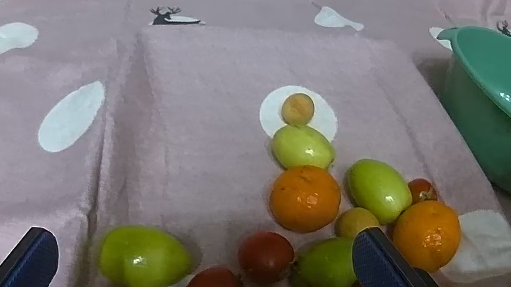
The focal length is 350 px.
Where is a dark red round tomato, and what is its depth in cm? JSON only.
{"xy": [265, 254], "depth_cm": 17.9}
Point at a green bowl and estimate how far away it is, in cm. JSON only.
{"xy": [503, 109], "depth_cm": 19.0}
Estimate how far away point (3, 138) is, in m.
0.26
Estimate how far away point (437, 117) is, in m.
0.26
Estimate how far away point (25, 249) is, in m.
0.09
